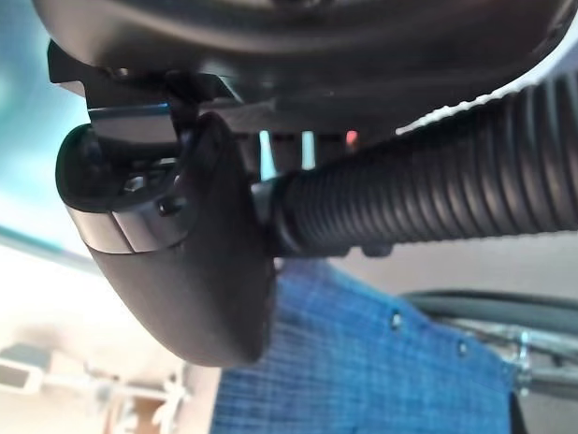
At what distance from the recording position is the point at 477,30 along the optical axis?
4.3cm

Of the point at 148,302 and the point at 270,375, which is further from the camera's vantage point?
the point at 270,375

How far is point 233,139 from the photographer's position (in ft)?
0.230

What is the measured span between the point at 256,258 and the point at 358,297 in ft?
0.462

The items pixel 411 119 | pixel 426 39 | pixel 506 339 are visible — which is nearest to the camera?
pixel 426 39

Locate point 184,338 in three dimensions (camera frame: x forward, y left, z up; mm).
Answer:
(77, 29, -33)

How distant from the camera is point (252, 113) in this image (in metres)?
0.071

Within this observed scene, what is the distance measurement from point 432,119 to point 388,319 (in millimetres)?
183

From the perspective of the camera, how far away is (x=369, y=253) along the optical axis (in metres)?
0.129

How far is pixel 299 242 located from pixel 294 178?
0.018 m

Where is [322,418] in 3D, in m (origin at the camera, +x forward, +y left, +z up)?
(0.159, -0.019, -0.117)

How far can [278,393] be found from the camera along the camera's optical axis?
0.148 m

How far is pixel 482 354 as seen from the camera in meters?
0.289

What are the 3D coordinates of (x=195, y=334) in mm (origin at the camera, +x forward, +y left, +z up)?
(75, 25, -32)

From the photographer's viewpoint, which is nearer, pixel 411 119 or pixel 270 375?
pixel 411 119

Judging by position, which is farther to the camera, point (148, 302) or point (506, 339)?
point (506, 339)

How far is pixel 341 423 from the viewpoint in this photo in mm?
166

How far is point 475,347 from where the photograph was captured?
282 mm

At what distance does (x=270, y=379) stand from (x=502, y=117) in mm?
150

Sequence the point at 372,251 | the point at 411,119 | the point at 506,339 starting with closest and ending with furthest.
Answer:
the point at 411,119, the point at 372,251, the point at 506,339

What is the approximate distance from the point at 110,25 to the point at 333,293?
17.2cm

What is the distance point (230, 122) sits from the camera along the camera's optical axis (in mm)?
79

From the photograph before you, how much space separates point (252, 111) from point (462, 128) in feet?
0.149
